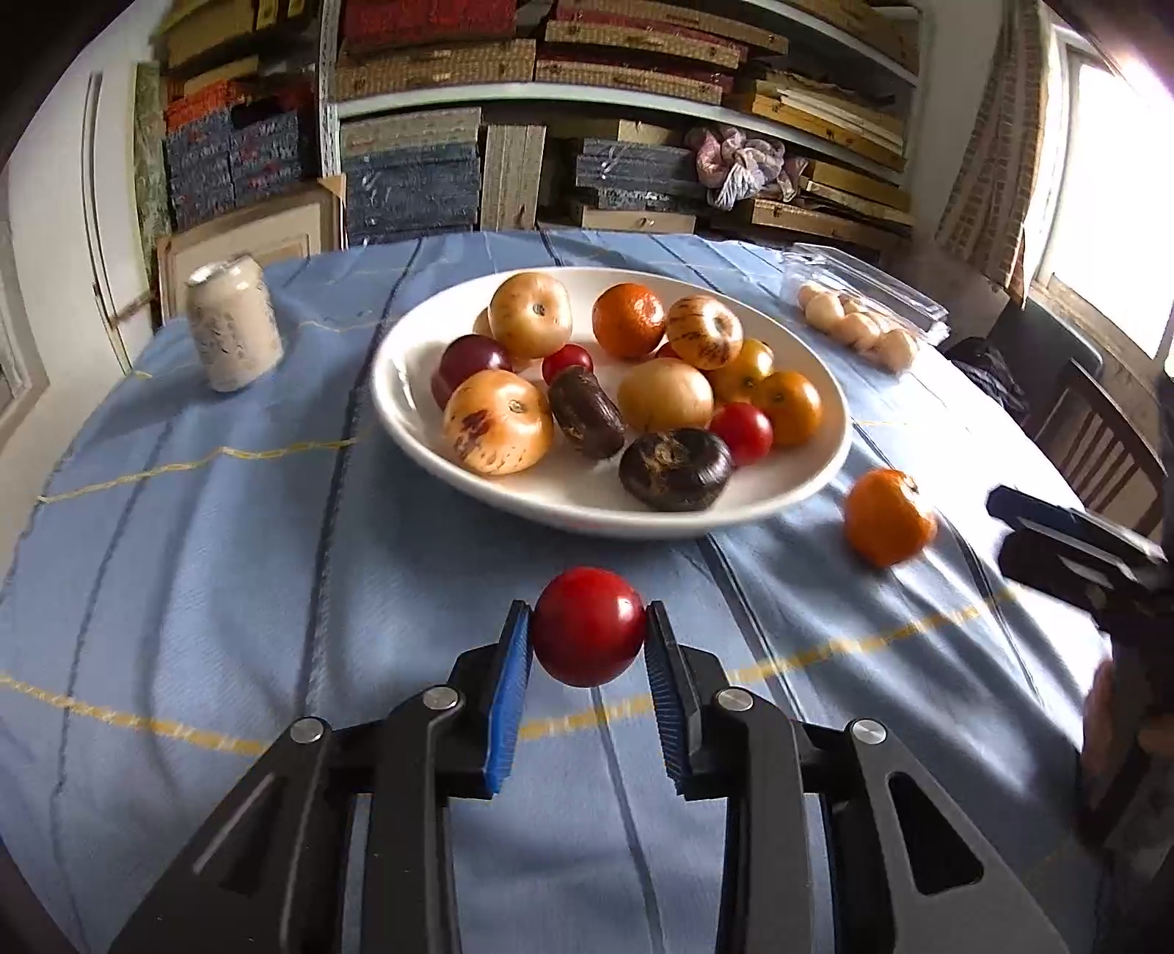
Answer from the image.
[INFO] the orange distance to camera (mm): 165
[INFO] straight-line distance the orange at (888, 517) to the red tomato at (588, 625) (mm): 143
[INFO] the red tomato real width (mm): 30
